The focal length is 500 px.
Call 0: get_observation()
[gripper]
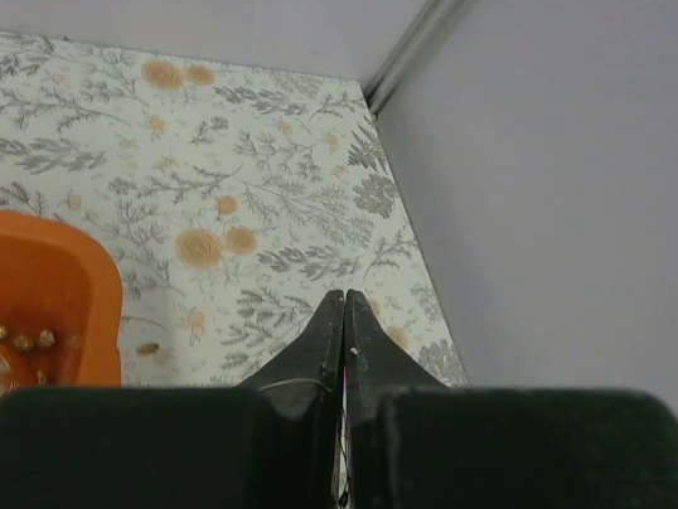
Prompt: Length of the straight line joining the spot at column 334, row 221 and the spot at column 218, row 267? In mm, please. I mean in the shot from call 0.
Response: about 139 millimeters

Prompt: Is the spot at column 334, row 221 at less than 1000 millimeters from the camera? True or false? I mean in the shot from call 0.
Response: true

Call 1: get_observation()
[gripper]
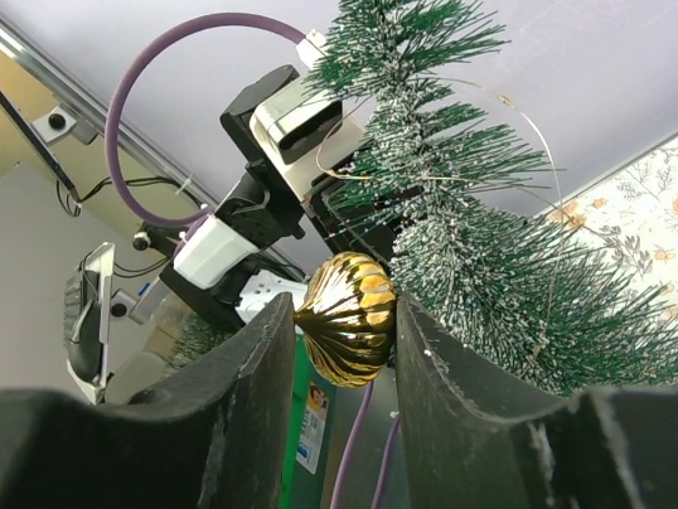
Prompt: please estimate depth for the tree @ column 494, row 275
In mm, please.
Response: about 185 millimeters

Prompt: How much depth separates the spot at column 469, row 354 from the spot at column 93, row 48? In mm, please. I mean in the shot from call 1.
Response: about 612 millimeters

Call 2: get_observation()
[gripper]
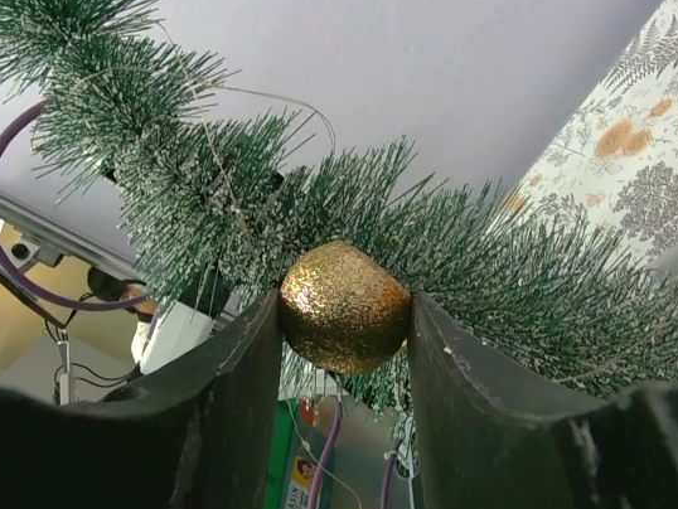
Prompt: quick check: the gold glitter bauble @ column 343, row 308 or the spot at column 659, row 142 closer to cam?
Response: the gold glitter bauble @ column 343, row 308

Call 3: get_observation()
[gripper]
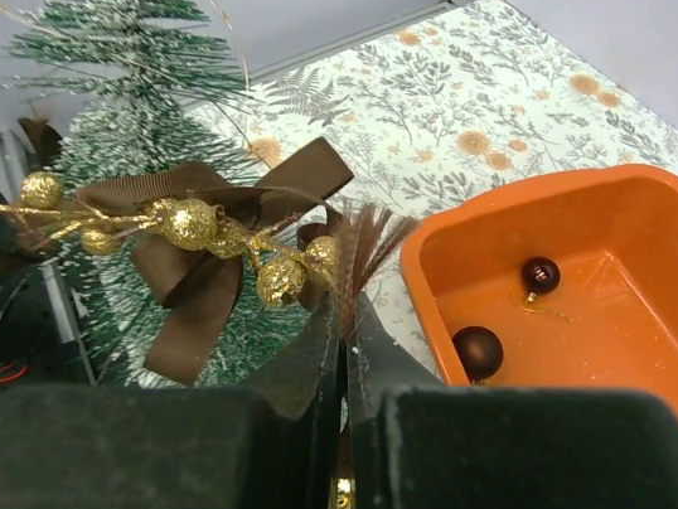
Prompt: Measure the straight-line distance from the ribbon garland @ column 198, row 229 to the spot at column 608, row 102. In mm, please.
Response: about 672 millimeters

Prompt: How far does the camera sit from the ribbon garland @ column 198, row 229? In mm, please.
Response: about 149 millimeters

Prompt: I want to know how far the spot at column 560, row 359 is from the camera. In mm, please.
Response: about 460 millimeters

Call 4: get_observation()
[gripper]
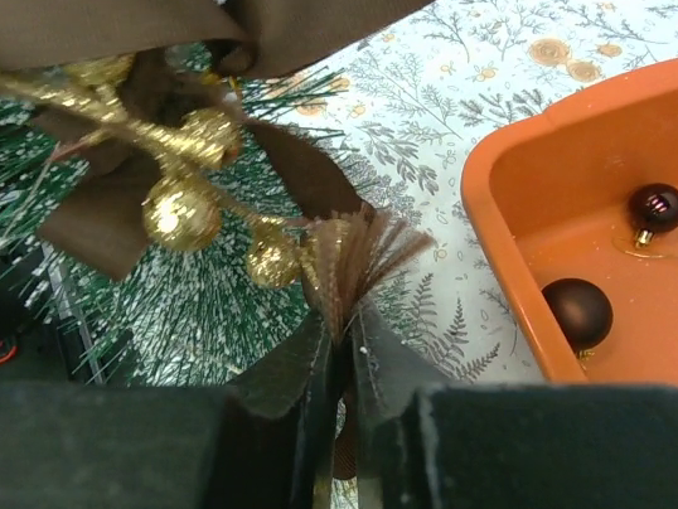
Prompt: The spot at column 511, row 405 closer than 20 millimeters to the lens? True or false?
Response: false

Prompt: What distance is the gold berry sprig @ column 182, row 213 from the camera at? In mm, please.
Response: about 120 millimeters

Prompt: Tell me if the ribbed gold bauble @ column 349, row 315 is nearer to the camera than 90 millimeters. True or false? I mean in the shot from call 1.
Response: false

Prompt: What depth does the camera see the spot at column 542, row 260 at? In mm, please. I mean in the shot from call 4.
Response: about 366 millimeters

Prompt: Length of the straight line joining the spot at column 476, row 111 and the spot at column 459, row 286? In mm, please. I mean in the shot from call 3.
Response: about 277 millimeters

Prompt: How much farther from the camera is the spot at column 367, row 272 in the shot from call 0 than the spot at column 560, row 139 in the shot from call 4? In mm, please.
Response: 205 millimeters

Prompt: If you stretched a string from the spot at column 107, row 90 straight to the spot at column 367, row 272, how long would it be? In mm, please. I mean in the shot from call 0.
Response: about 310 millimeters

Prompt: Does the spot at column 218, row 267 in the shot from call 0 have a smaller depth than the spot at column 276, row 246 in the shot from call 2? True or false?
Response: false

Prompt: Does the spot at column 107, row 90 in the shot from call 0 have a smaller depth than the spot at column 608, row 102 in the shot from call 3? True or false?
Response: true

